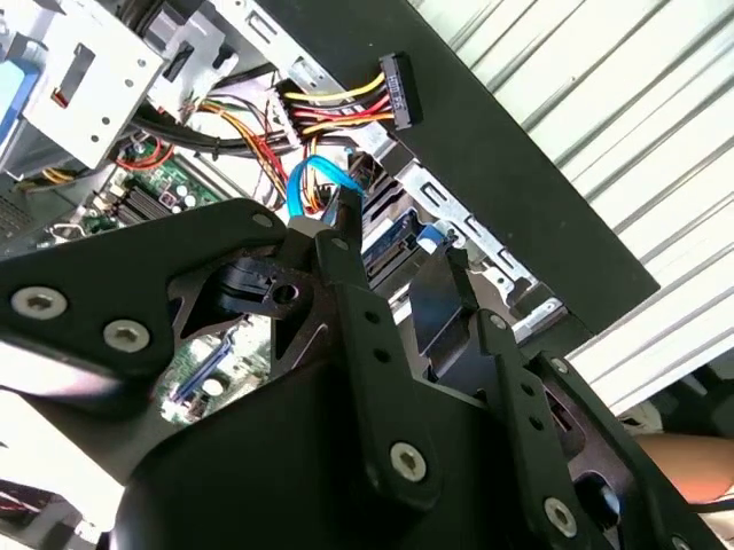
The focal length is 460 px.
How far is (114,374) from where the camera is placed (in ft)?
0.197

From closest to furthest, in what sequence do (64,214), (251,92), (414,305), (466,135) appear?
(414,305) → (466,135) → (251,92) → (64,214)

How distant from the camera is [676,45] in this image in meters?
0.305

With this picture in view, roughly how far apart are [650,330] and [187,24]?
0.442 meters

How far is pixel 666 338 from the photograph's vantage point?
1.363 feet

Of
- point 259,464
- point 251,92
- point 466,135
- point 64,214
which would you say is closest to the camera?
point 259,464

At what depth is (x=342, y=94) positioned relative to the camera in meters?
0.163

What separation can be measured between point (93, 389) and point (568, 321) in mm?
199

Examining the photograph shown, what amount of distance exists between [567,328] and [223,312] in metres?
0.168

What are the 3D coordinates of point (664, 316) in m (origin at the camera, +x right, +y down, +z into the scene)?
(0.269, 0.040, 0.405)

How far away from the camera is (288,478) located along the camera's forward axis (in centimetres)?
6.1

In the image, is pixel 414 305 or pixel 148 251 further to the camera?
pixel 414 305

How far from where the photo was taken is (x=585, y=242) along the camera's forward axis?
19.1cm

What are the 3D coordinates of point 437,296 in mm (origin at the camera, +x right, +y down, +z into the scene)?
(22, 7, 141)

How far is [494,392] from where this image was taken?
9.4cm

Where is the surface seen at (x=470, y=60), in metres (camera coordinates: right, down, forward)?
(0.074, -0.149, 0.317)

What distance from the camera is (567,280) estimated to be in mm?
200

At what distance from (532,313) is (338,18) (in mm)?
151

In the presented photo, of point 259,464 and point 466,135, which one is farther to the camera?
point 466,135

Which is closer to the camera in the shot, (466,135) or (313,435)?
(313,435)

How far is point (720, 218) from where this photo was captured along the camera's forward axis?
1.182ft

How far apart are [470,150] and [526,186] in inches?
1.08

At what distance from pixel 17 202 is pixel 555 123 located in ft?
1.328
